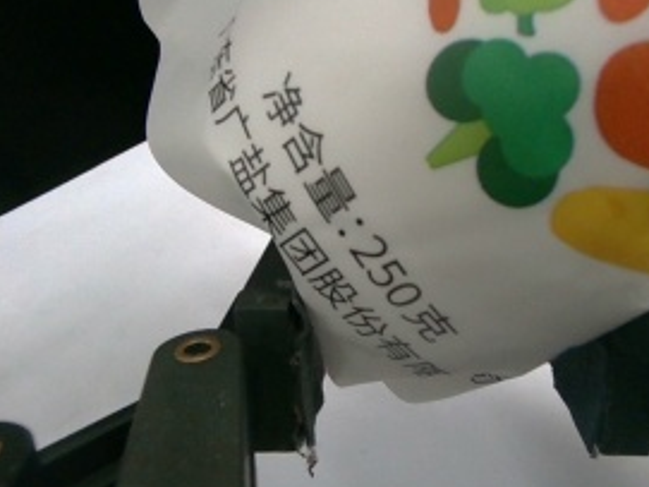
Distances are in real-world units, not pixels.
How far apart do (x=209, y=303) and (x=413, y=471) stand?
12.0cm

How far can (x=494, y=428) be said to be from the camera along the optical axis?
0.487ft

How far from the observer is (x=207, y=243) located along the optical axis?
0.270m

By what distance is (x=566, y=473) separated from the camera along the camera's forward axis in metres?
0.132

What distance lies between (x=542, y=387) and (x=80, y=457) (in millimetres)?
130

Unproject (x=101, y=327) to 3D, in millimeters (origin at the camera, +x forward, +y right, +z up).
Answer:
(241, -96, -37)

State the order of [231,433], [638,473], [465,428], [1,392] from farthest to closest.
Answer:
1. [1,392]
2. [465,428]
3. [638,473]
4. [231,433]

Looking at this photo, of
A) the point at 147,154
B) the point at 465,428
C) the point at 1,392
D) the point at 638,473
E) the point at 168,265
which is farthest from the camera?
the point at 147,154

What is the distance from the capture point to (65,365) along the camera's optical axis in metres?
0.227

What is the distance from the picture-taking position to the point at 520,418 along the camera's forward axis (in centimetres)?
14.8

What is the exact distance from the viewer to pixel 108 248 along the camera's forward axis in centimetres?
29.4

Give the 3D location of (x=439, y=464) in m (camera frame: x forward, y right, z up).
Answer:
(0.145, 0.033, -0.063)

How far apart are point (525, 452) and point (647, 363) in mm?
83

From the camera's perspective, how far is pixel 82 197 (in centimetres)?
35.3

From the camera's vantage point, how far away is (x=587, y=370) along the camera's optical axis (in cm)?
7.7

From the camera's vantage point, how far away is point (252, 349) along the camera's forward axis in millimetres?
79

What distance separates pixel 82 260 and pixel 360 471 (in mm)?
204

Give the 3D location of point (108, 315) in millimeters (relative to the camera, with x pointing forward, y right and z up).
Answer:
(247, -96, -32)

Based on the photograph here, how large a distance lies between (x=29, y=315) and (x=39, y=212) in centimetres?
11.4

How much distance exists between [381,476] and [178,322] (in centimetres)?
11.6

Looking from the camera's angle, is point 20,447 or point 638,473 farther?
point 638,473

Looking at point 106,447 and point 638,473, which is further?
point 638,473

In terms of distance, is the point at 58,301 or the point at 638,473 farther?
the point at 58,301
